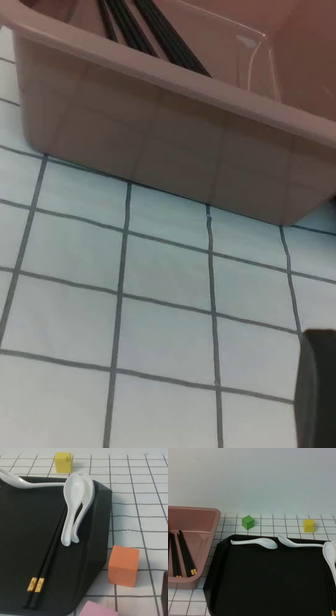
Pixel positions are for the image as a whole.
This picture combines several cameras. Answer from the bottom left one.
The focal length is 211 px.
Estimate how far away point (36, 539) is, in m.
0.33
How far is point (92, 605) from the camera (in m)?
0.23
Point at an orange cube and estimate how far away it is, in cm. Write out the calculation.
Position in the image: (123, 565)
Edges: (120, 585), (126, 547)
Apparent size = √((126 − 120)² + (585 − 547)²) = 38 px
True size ≈ 5.0 cm
Distance = focal length × true size / apparent size = 211 × 5.0 / 38 = 27.8 cm
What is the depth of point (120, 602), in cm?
26.1
